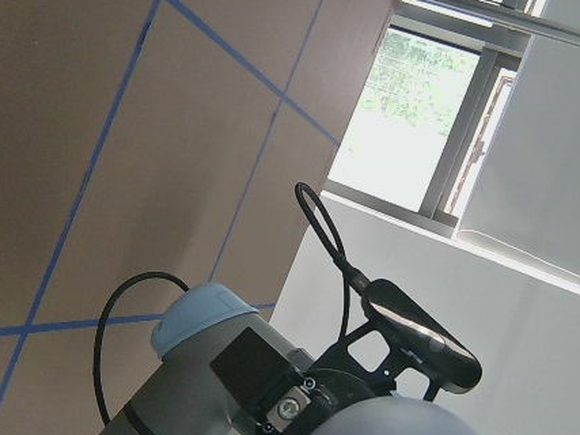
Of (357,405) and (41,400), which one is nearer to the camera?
(357,405)

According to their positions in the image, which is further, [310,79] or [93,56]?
[310,79]

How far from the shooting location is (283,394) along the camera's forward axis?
35.5 cm

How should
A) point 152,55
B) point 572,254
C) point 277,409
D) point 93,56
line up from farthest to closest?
point 572,254 → point 152,55 → point 93,56 → point 277,409

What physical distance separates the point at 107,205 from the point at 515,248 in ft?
6.629

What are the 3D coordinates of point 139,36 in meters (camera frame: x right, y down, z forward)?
(-0.162, -0.196, 0.704)

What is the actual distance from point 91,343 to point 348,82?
77.3cm

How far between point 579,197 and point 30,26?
2.256 metres

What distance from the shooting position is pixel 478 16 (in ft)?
4.638

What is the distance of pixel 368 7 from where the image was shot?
50.53 inches

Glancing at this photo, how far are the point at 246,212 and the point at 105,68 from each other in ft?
1.594

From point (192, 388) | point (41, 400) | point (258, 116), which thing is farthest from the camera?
point (258, 116)

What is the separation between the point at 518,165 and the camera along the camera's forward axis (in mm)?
2474

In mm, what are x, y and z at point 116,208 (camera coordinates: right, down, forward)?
(-209, -10, 783)

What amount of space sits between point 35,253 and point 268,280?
71.4cm

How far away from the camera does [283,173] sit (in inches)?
47.66

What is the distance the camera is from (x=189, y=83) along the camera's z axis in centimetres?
82.1

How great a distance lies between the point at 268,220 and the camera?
1.230 meters

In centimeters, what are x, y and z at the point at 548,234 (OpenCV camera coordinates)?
(101.6, 6.6, 241.3)

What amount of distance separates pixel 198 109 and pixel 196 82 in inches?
1.64

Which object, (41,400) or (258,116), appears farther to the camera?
(258,116)

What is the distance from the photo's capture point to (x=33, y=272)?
69.5 centimetres

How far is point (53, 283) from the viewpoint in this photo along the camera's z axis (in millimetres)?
731
